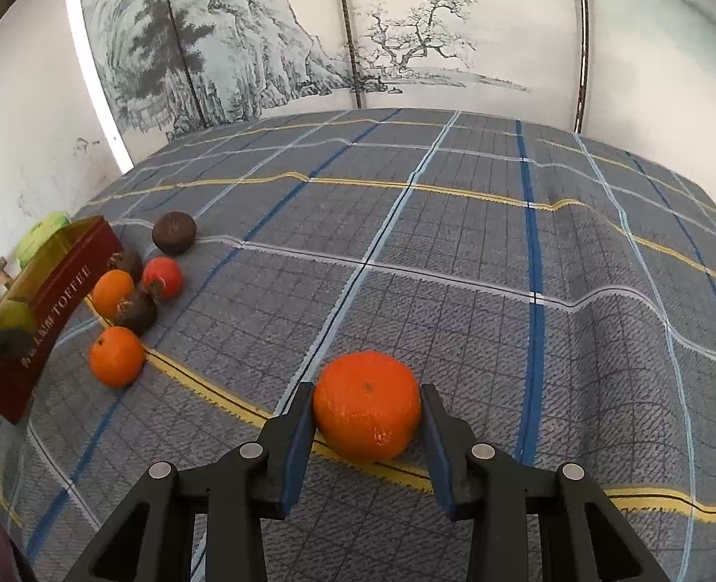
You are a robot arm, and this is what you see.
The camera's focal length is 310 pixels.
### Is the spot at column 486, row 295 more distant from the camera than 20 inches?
nope

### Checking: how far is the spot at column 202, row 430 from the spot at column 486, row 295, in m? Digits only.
0.165

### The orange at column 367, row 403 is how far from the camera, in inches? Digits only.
3.8

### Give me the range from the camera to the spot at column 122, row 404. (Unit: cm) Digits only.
13.8

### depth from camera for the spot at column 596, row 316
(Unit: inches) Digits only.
5.0

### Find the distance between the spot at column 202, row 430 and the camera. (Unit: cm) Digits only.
12.6

